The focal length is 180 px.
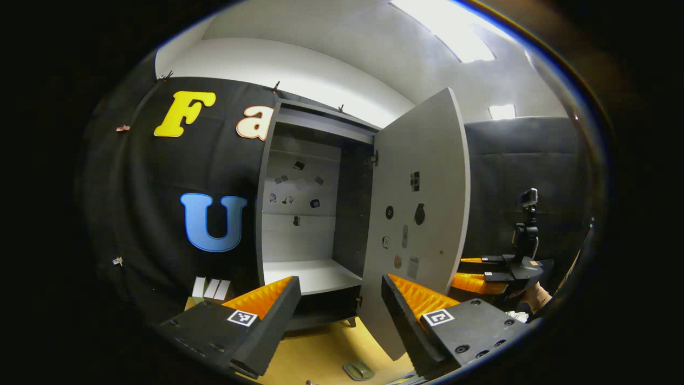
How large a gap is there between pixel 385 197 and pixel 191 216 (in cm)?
82.6

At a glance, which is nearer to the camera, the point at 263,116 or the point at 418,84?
the point at 263,116

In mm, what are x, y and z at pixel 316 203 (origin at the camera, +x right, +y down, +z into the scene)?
(-117, 55, 784)

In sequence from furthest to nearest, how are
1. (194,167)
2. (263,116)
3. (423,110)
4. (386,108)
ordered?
(386,108)
(263,116)
(194,167)
(423,110)

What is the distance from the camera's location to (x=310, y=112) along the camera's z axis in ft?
1.607

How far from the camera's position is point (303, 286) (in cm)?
48.3

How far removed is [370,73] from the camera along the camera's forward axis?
1.765 m

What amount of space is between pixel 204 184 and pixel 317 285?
0.691 meters

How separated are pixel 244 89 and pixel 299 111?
0.632 meters

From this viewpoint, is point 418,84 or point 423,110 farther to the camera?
point 418,84

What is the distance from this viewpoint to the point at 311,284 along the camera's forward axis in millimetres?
501

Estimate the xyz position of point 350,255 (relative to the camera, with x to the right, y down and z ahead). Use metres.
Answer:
(0.034, 0.296, 0.672)

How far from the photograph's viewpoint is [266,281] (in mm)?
471

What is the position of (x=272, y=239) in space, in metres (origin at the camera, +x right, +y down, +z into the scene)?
(-0.297, 0.230, 0.675)

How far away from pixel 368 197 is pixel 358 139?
235mm

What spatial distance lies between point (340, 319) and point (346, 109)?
1.523 metres

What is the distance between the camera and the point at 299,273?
591 mm

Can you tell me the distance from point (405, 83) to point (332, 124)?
2144 millimetres

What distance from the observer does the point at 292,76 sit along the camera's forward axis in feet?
3.278

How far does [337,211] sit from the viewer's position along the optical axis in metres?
0.815

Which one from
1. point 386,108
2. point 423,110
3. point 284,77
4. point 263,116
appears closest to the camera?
point 423,110

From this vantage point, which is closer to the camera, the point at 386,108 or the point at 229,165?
the point at 229,165

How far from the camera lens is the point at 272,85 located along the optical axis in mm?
877
